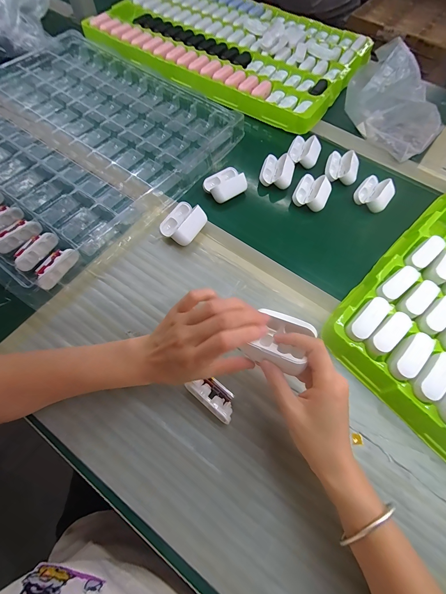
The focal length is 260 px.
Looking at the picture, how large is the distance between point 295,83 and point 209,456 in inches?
27.92

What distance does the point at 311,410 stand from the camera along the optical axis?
222mm

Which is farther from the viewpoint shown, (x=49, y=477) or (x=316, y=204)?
(x=49, y=477)

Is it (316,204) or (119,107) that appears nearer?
(316,204)

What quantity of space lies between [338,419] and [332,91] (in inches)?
24.78

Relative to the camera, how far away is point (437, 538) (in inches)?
9.90

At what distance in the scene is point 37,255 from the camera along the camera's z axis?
13.91 inches

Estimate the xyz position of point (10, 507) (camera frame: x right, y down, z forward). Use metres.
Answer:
(-0.719, 0.713, 0.872)

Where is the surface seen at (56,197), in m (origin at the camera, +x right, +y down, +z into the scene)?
(-0.262, -0.157, 0.404)

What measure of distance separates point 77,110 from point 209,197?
32.2 centimetres

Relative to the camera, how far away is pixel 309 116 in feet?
1.608

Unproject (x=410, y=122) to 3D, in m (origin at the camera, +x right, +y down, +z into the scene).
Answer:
(0.362, -0.338, 0.498)

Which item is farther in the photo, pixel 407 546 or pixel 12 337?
pixel 12 337

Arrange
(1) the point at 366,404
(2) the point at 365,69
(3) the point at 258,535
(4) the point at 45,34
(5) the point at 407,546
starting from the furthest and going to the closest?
(4) the point at 45,34 → (2) the point at 365,69 → (1) the point at 366,404 → (3) the point at 258,535 → (5) the point at 407,546

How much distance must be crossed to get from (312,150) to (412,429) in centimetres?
44.6

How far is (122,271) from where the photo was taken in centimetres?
35.9

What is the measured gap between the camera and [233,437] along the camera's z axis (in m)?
0.279

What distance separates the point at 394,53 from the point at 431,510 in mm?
622

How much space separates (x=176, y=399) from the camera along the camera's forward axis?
29.0 centimetres

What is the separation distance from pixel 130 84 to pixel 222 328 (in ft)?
1.970

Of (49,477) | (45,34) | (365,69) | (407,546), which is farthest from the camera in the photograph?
(49,477)

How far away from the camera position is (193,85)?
538mm

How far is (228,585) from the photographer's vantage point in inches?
9.20
